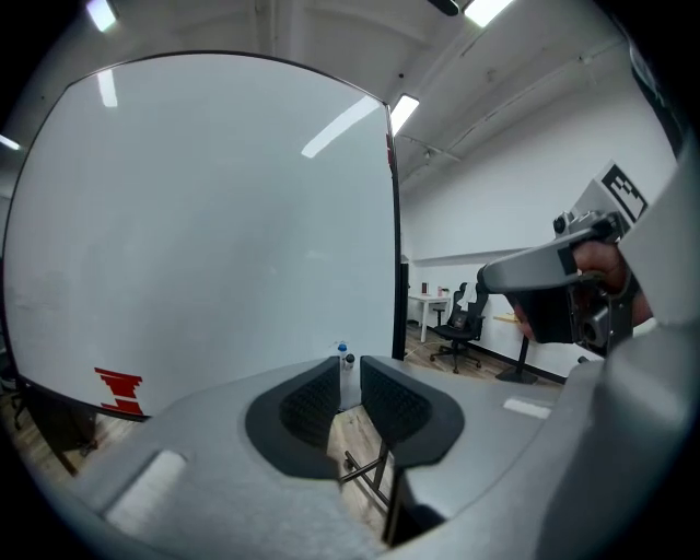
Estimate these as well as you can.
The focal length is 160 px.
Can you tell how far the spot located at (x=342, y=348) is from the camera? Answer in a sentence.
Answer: The spot located at (x=342, y=348) sits about 0.35 meters away.
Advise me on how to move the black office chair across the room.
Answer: Hold it by the backrest and roll it slowly on its wheels.
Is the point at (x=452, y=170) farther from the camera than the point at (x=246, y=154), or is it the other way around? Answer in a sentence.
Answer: The point at (x=452, y=170) is deeper.
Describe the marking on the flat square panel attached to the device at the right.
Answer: It has a blocky black-and-white pattern like a fiducial marker.
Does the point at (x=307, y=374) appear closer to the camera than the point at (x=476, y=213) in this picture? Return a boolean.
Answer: true
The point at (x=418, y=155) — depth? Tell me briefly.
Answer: 2.54 meters, roughly.
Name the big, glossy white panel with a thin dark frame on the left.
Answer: It is a whiteboard.
